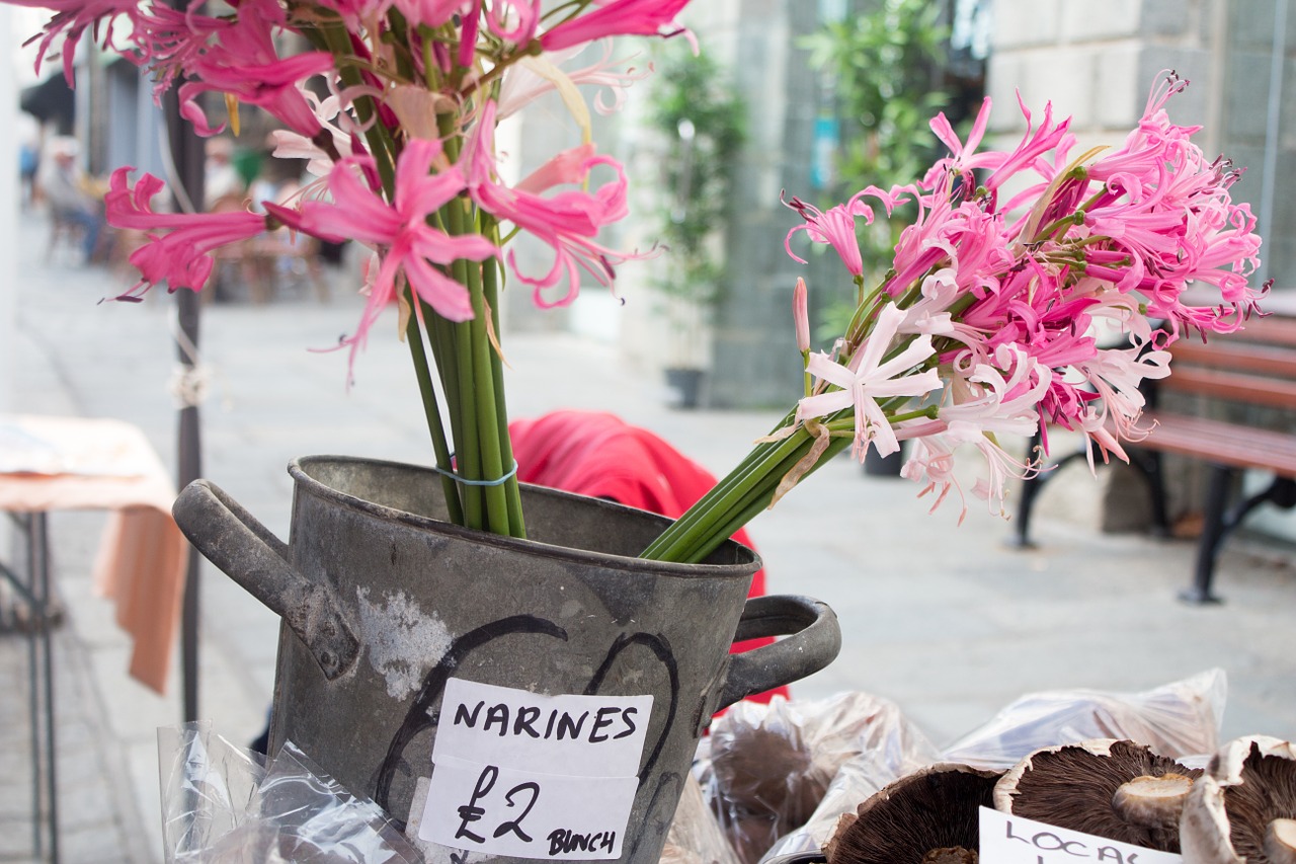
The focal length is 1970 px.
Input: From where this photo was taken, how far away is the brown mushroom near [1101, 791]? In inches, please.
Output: It's about 45.2 in away.
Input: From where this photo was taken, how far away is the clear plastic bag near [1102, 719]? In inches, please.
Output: It's about 56.0 in away.
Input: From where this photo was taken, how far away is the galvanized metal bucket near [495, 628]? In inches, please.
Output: It's about 41.5 in away.
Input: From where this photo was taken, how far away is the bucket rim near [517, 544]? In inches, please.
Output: It's about 41.0 in away.
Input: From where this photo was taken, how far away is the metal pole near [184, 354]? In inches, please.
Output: It's about 102.0 in away.
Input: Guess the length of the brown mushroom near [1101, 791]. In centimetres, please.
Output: Around 10.7 cm, longest side.
